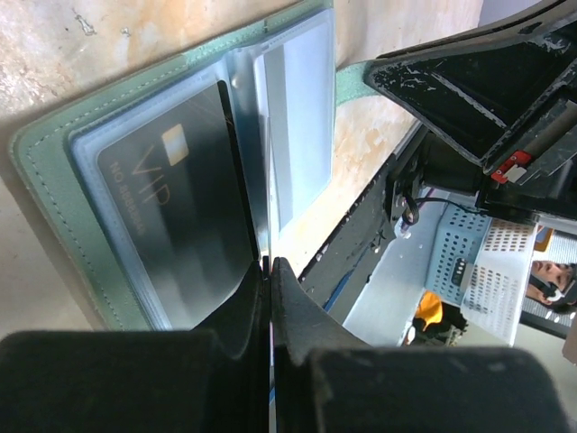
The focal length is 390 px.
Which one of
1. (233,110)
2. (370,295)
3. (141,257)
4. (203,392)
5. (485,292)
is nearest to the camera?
(203,392)

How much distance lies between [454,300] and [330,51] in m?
0.777

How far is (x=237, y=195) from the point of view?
0.151 m

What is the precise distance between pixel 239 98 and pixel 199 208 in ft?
0.138

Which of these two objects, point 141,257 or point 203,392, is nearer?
point 203,392

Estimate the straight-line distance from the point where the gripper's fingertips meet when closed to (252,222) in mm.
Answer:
25

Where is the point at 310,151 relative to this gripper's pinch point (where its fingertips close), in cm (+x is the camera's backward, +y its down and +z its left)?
(-4.2, -5.1, -1.8)

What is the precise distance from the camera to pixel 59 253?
104 mm

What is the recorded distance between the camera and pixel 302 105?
173 mm

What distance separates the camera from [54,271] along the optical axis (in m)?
0.104

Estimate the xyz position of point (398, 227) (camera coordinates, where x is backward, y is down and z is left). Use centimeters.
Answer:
(-44.5, 1.3, -12.3)

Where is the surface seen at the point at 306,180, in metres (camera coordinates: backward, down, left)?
(-0.196, -0.018, -0.009)

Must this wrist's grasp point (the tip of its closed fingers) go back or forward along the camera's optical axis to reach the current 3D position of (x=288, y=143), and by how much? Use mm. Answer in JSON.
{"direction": "forward", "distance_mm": 23}

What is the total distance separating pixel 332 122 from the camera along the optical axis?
20.2 cm

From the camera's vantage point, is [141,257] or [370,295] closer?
[141,257]

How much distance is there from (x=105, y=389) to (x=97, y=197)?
3.17 inches

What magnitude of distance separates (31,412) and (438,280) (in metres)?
0.881

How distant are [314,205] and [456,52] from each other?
0.113m

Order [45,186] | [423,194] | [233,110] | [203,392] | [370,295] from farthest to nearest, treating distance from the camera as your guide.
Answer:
[423,194]
[370,295]
[233,110]
[45,186]
[203,392]

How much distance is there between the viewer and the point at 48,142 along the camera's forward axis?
8.9 cm

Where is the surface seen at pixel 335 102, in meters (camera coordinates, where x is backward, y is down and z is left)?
(-0.210, -0.061, -0.025)

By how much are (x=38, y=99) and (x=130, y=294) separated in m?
0.062

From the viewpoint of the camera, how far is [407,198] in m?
0.394

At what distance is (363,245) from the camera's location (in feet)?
1.173

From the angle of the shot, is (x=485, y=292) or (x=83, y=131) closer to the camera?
(x=83, y=131)

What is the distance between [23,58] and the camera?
83mm

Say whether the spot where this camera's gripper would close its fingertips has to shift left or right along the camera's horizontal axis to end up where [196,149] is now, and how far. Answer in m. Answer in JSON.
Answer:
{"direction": "left", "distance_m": 0.023}
